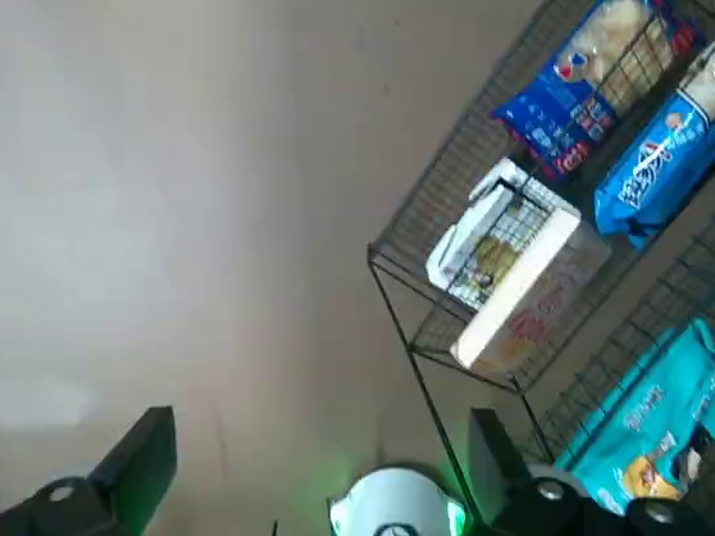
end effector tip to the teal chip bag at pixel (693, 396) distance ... 171mm
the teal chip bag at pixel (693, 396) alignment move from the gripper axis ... 159mm right; 22mm down
